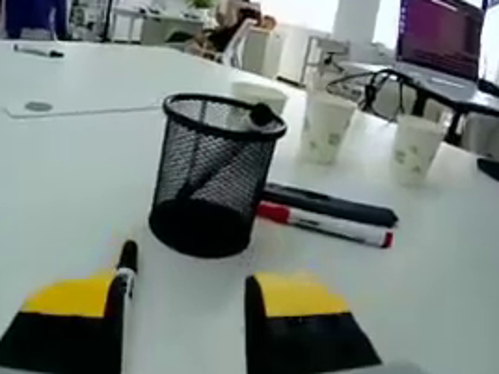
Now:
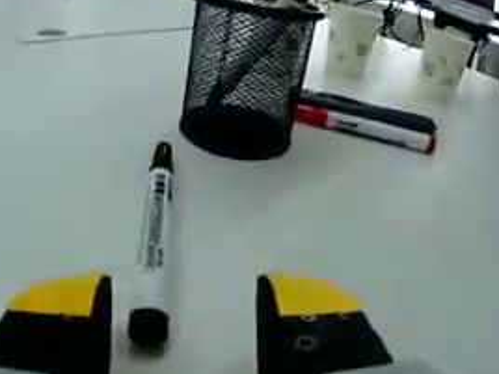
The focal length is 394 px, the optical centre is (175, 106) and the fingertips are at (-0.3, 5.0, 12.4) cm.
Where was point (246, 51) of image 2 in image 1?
[213, 158]
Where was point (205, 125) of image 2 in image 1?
[173, 220]
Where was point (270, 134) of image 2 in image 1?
[234, 231]
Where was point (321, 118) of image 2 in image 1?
[283, 214]
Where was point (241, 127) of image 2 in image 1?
[206, 223]
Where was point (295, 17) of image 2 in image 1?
[255, 138]
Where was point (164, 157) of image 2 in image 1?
[130, 256]
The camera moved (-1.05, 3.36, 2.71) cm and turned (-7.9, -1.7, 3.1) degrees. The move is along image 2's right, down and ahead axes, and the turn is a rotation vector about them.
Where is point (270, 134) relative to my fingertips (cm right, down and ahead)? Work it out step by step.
In image 1: (234, 231)
Lens distortion: too large to triangulate
Depth by eye: about 24.6 cm
Right of the camera: about 6.1 cm
Down from the camera: about 1.8 cm
From the fingertips = (right, down, depth) - fingertips = (6.1, 1.8, 24.6) - (-0.3, 5.0, 12.4) = (6.4, -3.2, 12.2) cm
Between the fingers? no
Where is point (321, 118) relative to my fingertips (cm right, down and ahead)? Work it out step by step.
In image 1: (283, 214)
Lens distortion: too large to triangulate
Depth by eye: about 30.3 cm
Right of the camera: about 11.7 cm
Down from the camera: about 1.0 cm
From the fingertips = (right, down, depth) - fingertips = (11.7, 1.0, 30.3) - (-0.3, 5.0, 12.4) = (12.0, -4.0, 17.9) cm
Between the fingers? no
